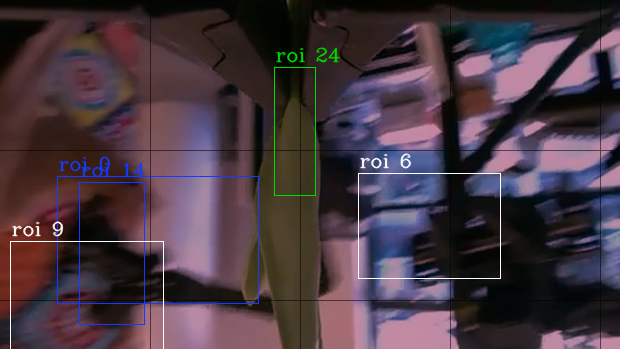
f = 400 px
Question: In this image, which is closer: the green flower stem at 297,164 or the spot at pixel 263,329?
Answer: green flower stem at 297,164

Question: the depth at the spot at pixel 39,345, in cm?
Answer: 137.9

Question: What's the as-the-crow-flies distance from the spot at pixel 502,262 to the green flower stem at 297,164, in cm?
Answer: 31.2

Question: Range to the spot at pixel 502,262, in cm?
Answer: 34.6

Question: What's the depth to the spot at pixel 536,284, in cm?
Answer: 34.2

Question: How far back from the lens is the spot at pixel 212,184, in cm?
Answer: 357.1

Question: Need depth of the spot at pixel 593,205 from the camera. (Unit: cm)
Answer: 29.9

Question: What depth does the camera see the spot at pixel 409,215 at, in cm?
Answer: 352.3

